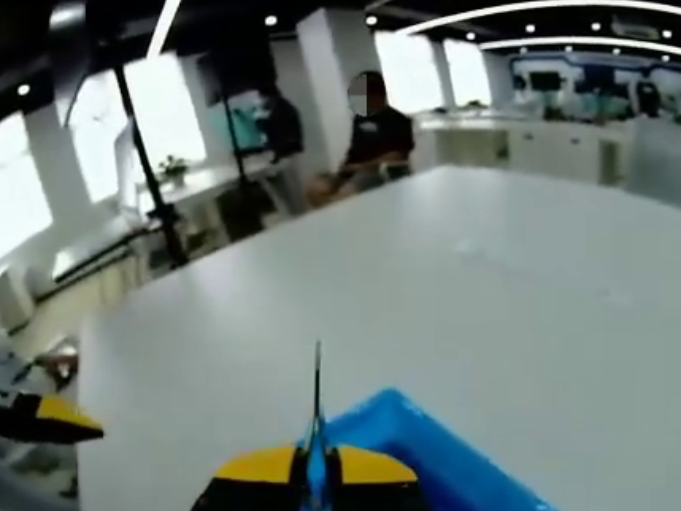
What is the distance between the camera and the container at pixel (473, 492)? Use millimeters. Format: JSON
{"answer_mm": 156}
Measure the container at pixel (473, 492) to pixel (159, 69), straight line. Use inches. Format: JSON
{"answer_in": 181.2}
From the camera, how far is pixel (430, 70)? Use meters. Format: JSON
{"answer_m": 4.966}
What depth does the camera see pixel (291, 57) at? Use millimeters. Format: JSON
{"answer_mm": 4026}
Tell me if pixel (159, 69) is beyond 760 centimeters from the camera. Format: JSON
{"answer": false}
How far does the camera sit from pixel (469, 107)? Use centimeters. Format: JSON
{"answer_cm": 475.0}
